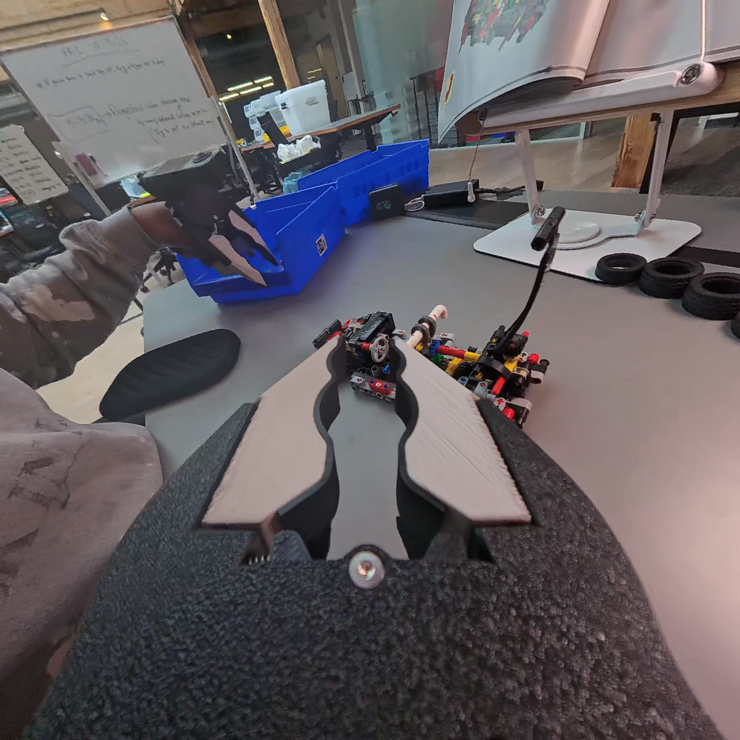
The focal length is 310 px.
Operator: whether the spot at (681, 445) is farther from the viewer than the spot at (365, 266)
a. Yes b. No
Robot: b
Operator: Camera-to-spot at (549, 77) range?
a. 28 centimetres b. 14 centimetres
Robot: a
Operator: Tell me the distance from the viewpoint to the spot at (453, 200).
a. 93 centimetres b. 65 centimetres
Robot: b
Operator: In this picture, how far from the camera is the spot at (385, 55)?
a. 120 centimetres b. 238 centimetres c. 471 centimetres
Robot: c
Operator: Which one is more in the foreground, the spot at (38, 559) or the spot at (504, 535)?
a. the spot at (504, 535) b. the spot at (38, 559)
Robot: a
Operator: distance between the spot at (504, 535) and the spot at (549, 77)?
a. 119 centimetres b. 69 centimetres c. 40 centimetres d. 205 centimetres
Robot: c
